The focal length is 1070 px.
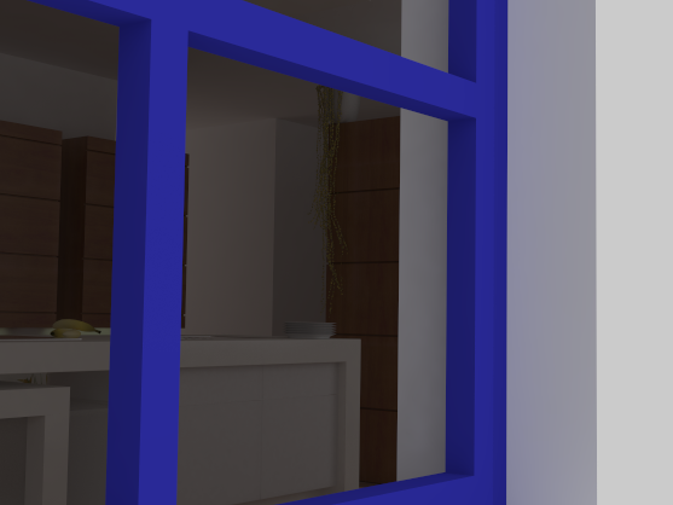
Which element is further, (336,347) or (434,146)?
(336,347)

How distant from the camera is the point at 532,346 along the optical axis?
0.95 metres

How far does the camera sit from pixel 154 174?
627 millimetres

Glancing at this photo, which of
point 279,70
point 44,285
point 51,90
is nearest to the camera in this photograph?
point 279,70

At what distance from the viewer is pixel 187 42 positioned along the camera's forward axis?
683 mm

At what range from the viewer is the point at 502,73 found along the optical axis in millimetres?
974

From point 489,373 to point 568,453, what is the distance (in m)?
0.09

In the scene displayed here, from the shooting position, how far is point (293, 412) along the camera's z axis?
14.9ft

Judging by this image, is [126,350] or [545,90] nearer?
[126,350]

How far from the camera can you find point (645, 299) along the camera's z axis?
101cm

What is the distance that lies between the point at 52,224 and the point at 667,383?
226 inches

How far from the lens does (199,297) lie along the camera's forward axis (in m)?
9.08

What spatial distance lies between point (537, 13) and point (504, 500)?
435mm

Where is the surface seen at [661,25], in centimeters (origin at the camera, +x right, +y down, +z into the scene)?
(32, -22, 106)

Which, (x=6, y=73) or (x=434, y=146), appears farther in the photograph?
(x=6, y=73)

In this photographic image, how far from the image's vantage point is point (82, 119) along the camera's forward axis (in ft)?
23.2

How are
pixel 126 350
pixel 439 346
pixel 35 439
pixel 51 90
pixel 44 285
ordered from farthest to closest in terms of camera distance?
1. pixel 51 90
2. pixel 44 285
3. pixel 35 439
4. pixel 439 346
5. pixel 126 350

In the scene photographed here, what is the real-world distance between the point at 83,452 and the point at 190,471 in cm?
46

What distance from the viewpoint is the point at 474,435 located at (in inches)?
36.1

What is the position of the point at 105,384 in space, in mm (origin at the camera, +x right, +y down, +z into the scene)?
(-911, 522, 4195)

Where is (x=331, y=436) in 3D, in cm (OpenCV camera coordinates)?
(-2, 81, 475)

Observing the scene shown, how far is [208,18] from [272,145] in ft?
26.4
